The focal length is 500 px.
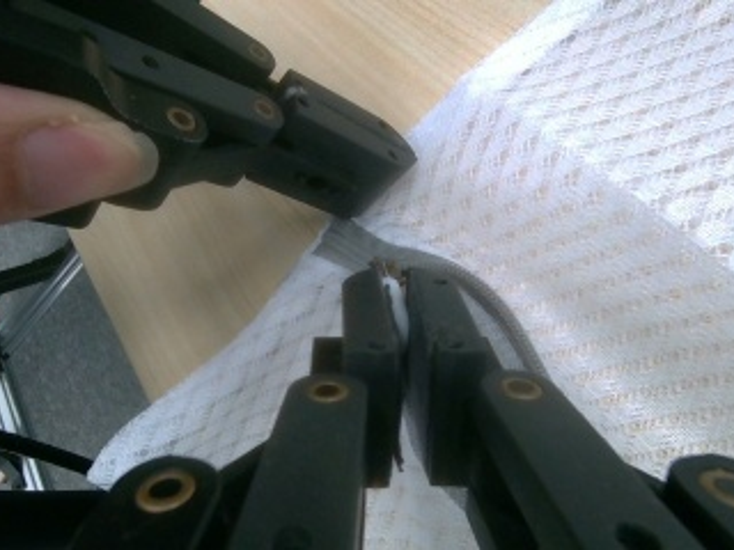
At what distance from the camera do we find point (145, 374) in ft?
0.55

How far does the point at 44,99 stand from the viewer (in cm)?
6.9

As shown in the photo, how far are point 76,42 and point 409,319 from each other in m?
0.07

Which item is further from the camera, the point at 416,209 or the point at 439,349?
the point at 416,209

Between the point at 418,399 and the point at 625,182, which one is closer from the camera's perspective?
the point at 418,399

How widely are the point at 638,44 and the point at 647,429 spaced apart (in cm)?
9.1

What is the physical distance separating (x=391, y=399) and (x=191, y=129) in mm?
56

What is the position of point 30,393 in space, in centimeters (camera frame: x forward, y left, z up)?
(118.8, 82.7, -29.1)

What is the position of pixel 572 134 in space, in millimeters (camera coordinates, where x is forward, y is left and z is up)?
(125, -51, 35)

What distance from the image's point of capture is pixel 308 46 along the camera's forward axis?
0.565 ft

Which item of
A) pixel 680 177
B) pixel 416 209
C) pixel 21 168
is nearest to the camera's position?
pixel 21 168

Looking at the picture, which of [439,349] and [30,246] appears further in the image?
[30,246]

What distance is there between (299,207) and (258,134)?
5.6cm

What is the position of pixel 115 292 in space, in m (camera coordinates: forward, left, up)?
(0.183, 0.094, -0.006)

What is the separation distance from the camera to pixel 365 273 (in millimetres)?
102

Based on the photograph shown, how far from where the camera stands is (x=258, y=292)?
155 mm

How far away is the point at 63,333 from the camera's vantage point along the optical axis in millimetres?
1181

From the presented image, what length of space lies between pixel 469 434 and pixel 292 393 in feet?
0.09

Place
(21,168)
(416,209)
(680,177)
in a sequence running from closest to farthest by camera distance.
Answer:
(21,168)
(680,177)
(416,209)

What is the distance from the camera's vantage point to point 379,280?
9.8 cm

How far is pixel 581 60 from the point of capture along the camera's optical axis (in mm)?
129

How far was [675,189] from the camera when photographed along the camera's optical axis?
0.373 ft

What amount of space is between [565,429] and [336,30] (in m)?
0.15
